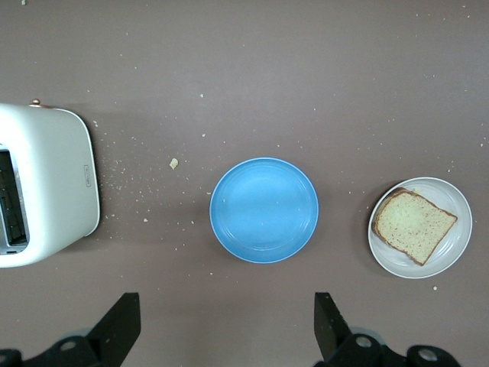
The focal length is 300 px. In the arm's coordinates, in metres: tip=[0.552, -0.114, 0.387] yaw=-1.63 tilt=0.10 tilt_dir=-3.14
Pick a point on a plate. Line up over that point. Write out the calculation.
Plate: at (263, 210)
Where the gripper would land: (239, 180)
Offset right in the image ~ 0.044 m
Offset up in the image ~ -0.059 m
Image right, in the arm's axes = (cos(yaw), sin(yaw)) = (cos(-1.63), sin(-1.63)) = (-0.059, -0.998)
Image up, in the arm's axes = (-sin(yaw), cos(yaw)) = (0.998, -0.059)
Move = offset right * image right + offset up * image up = 0.044 * (-0.059, -0.998) + (-0.059) * (0.998, -0.059) = (-0.061, -0.040) m
New position = tip + move = (0.552, -0.114) + (-0.061, -0.040) = (0.491, -0.154) m
Distance to move = sqrt((-0.061)**2 + (-0.040)**2) = 0.073 m
Already lined up (within 0.02 m)? 0.073 >= 0.02, so no
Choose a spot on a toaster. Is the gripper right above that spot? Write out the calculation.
Toaster: at (50, 208)
Where the gripper would land: (239, 180)
Offset right in the image ~ -0.258 m
Offset up in the image ~ -0.007 m
Image right, in the arm's axes = (cos(yaw), sin(yaw)) = (cos(-1.63), sin(-1.63)) = (-0.059, -0.998)
Image up, in the arm's axes = (-sin(yaw), cos(yaw)) = (0.998, -0.059)
Move = offset right * image right + offset up * image up = -0.258 * (-0.059, -0.998) + (-0.007) * (0.998, -0.059) = (0.008, 0.258) m
New position = tip + move = (0.552, -0.114) + (0.008, 0.258) = (0.560, 0.144) m
Distance to move = sqrt(0.008**2 + 0.258**2) = 0.258 m
Lined up (within 0.02 m)? 0.258 >= 0.02, so no
